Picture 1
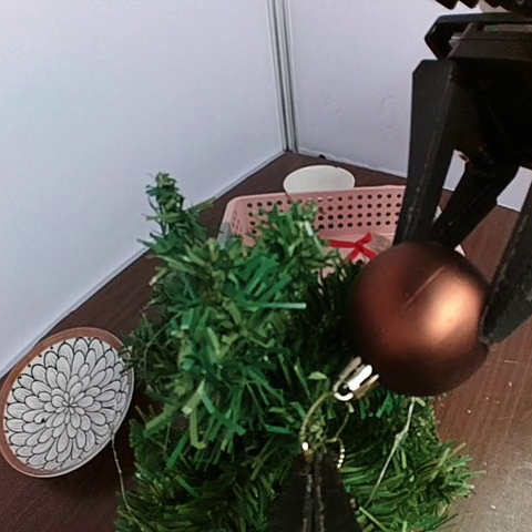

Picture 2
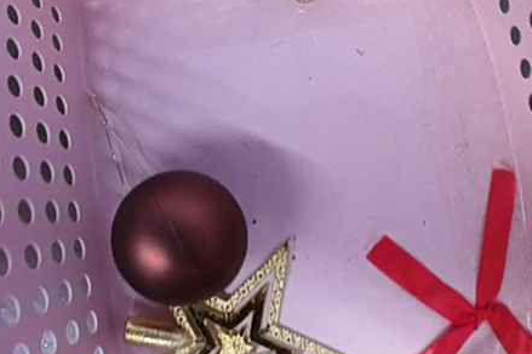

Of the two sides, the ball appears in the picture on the left.
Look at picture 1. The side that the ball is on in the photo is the right.
